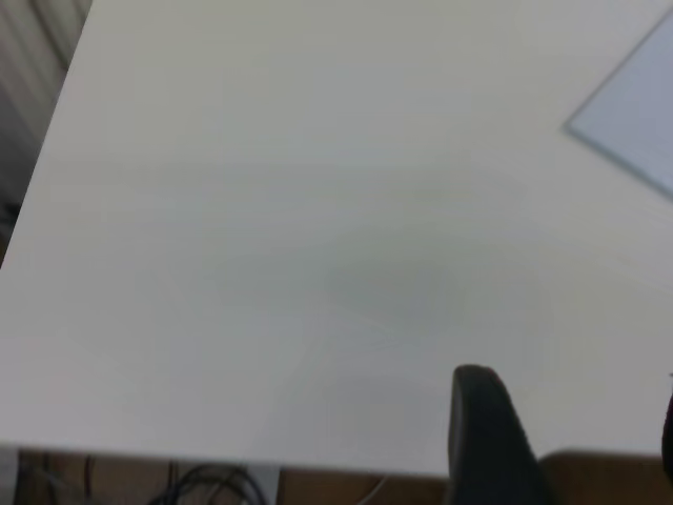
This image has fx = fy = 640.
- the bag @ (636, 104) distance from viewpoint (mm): 568
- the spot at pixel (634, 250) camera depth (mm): 513
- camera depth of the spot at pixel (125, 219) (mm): 541
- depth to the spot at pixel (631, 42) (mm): 596
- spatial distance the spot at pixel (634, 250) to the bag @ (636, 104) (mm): 142
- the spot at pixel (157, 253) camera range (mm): 527
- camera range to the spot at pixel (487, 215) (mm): 531
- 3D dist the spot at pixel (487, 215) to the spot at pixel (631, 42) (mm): 227
